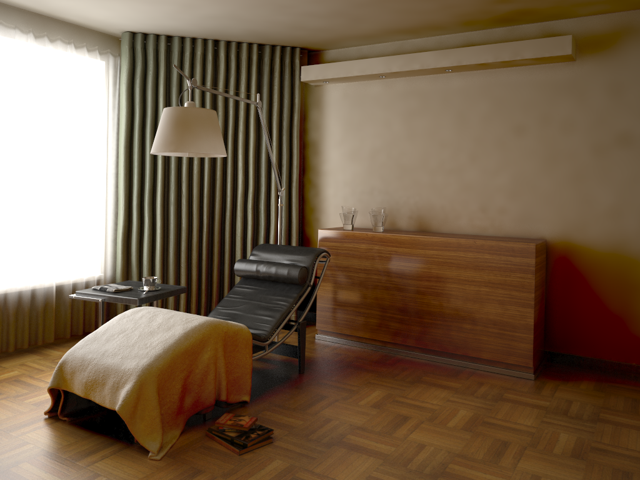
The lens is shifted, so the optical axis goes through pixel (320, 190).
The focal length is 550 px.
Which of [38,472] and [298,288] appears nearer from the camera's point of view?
[38,472]

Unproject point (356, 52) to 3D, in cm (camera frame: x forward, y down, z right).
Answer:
(482, -121, 32)

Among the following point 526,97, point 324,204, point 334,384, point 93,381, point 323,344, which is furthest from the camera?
point 324,204

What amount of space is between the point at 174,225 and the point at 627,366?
3.51 m

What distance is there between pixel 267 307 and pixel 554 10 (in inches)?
110

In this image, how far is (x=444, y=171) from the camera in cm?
439

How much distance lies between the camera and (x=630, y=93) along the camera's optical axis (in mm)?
3726

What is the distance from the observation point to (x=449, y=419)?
2.96 metres

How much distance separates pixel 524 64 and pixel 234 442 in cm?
317

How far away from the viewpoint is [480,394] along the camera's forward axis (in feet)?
11.0

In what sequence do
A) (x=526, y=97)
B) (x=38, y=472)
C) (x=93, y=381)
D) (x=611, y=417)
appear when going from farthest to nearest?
(x=526, y=97) → (x=611, y=417) → (x=93, y=381) → (x=38, y=472)

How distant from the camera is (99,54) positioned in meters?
4.48

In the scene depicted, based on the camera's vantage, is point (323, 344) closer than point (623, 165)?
No

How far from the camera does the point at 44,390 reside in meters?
3.24

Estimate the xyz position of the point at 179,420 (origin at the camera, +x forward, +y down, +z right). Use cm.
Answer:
(272, 113, -69)

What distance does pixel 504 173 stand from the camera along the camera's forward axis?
4156 millimetres

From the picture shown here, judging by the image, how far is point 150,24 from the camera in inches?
169

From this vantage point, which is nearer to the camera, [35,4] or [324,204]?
[35,4]

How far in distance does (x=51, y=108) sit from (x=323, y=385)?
280cm

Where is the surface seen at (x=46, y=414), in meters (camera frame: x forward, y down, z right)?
(2.87, 1.17, -1.42)

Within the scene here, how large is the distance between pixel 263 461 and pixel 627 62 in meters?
3.37

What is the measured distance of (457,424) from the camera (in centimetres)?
291

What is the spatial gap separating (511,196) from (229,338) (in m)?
2.35
